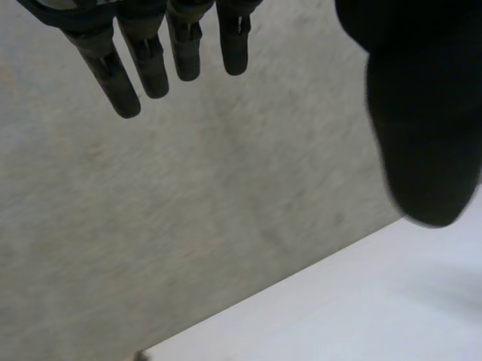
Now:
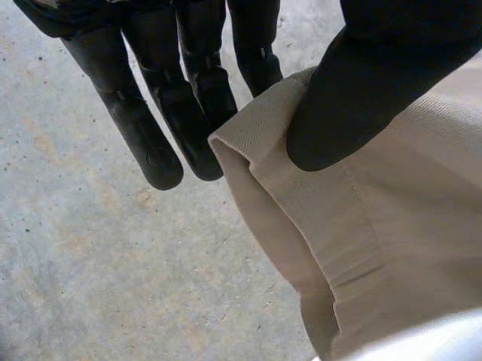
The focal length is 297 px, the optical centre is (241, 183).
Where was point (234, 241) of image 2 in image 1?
[167, 208]
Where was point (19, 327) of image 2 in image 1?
out of view
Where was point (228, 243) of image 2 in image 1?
[161, 208]
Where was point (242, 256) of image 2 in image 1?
[171, 222]
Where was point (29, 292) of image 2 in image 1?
out of view
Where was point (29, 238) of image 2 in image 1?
out of view
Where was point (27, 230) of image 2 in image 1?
out of view
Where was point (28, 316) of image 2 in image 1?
out of view
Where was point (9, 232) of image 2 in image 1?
out of view
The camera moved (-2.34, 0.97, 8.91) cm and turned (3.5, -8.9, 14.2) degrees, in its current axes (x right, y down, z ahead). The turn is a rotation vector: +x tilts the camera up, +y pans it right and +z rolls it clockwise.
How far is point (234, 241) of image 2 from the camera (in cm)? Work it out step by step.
Same point in image 1: (167, 208)
Lens distortion: small
Without the rotation = (167, 208) rotated by (-3.5, 8.9, -14.2) degrees = (224, 237)
Shift in x = 224 − 234 = -10 px
Pixels from centre = 224 − 241 = -17 px
Depth = (focal length × move right − pixels from centre × move ahead) ÷ shift = (297 × (-2.34) − (-17) × 8.91) ÷ (-10) = (-694.98 − (-151.47)) ÷ (-10) = -543.51 ÷ (-10) = 54.4 cm
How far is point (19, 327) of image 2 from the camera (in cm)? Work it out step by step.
Same point in image 1: out of view, so can't triangulate
Depth by eye ≈ 47.9 cm
